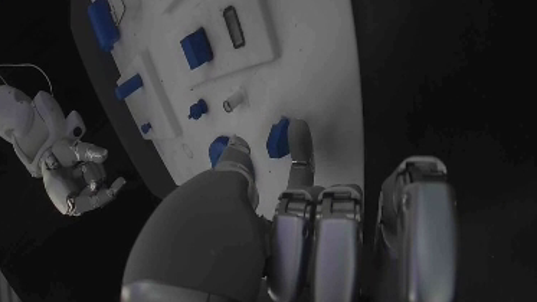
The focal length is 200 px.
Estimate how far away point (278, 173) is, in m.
0.195
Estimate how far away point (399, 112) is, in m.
0.106
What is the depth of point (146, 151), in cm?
41.0
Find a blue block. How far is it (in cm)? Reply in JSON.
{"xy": [196, 48], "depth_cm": 13.5}
